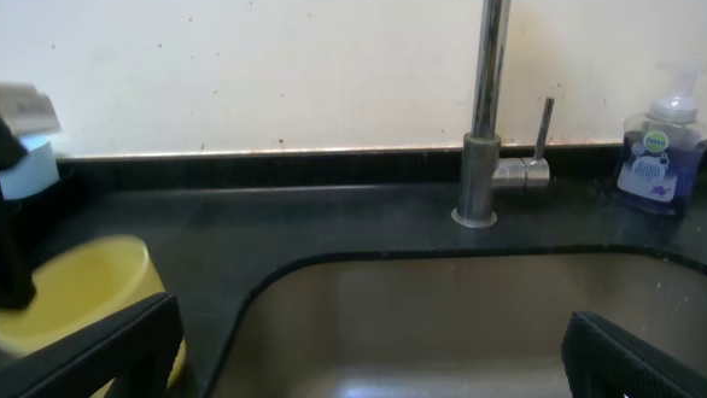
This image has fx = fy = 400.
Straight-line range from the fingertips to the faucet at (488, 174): 0.279 m.
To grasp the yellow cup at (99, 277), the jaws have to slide left.
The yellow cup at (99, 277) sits 0.236 m from the camera.
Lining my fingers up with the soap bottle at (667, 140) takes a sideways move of 0.251 m right.
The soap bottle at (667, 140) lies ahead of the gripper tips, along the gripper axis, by 0.269 m.
